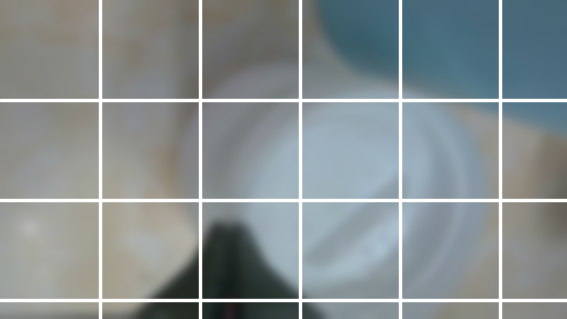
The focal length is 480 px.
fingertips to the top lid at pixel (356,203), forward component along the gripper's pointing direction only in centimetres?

About 2cm.

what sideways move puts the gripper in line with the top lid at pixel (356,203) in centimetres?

Right: 4cm.

